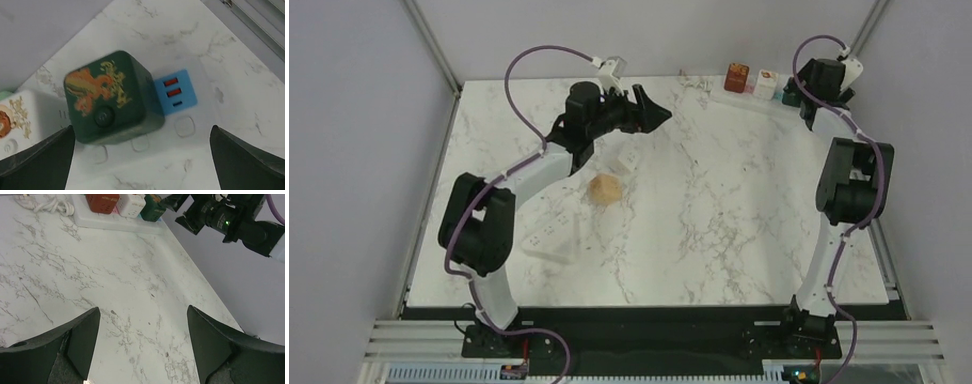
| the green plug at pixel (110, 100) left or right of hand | Left |
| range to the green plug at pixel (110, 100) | 164 mm |
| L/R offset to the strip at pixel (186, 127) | 37 mm right |
